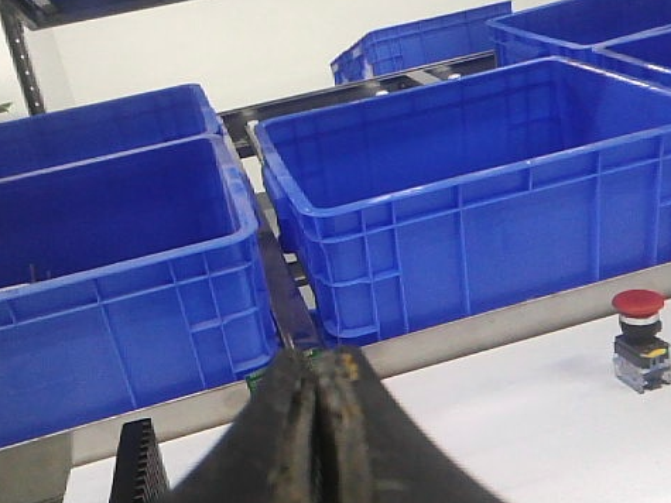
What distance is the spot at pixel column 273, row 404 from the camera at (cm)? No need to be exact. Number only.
10
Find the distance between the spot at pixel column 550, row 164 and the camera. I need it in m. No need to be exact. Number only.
0.64
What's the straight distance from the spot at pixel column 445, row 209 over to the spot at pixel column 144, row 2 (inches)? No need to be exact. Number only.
78
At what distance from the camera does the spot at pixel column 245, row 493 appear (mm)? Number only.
74
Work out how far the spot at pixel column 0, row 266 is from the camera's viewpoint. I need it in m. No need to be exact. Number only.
0.87
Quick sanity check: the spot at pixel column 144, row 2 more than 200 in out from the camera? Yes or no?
No
